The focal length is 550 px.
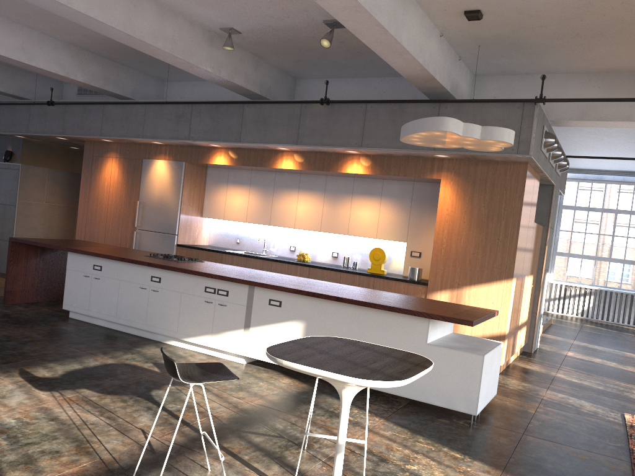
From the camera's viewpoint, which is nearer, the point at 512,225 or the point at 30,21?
the point at 512,225

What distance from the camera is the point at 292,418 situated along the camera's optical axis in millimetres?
4630

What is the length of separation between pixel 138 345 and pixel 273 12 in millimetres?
4130

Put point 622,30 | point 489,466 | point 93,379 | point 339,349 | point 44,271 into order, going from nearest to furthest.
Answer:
point 339,349, point 489,466, point 93,379, point 622,30, point 44,271

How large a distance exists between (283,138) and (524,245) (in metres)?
3.63

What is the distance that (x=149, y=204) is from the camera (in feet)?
31.3

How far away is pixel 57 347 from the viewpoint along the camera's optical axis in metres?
5.94

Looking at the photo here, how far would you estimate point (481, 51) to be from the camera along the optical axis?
21.9ft

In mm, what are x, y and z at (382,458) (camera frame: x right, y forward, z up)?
(305, 4018, -1525)

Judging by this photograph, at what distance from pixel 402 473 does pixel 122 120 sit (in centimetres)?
781

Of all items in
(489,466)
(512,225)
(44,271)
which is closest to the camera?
(489,466)

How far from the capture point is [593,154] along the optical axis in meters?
12.4

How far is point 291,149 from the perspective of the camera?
322 inches

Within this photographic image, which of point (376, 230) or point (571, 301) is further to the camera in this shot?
point (571, 301)

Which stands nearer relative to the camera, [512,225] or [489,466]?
[489,466]

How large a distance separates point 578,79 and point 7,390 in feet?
23.5

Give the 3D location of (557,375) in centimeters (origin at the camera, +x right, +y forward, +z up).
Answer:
(293, 744, -170)

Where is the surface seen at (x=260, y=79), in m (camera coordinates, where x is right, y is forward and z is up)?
(-1.19, 8.13, 2.53)

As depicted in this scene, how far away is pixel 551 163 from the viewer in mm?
7873

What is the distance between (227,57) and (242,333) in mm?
3790

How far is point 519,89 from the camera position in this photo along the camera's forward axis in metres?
7.38

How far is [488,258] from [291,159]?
3.32 meters

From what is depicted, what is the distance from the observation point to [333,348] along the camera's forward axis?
3160 mm
